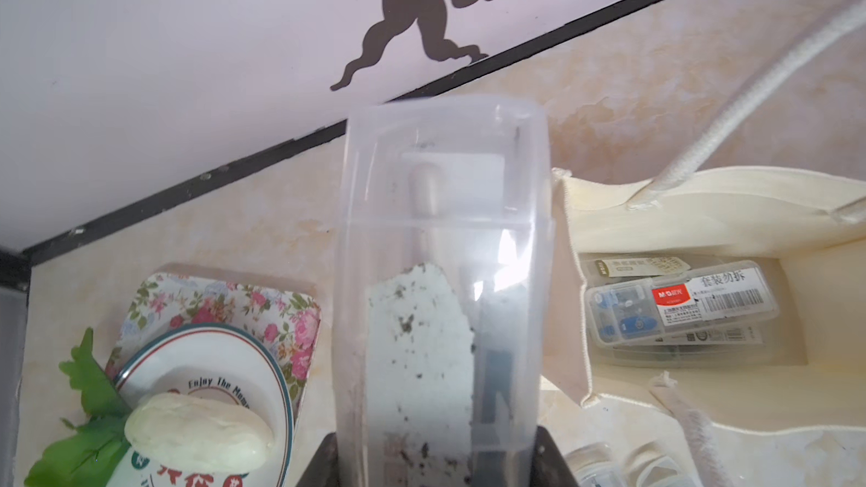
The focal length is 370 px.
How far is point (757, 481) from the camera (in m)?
0.27
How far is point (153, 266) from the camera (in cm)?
40.6
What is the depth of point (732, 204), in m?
0.23
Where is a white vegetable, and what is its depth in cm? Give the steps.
Pixel: (197, 434)
Edges: (126, 421), (270, 448)
Span in pixels = √((270 − 126)² + (448 − 421)²) = 147 px
True span ≈ 12.2 cm
Distance = focal length × true span ÷ span in pixels = 370 × 12.2 ÷ 147 = 30.7 cm
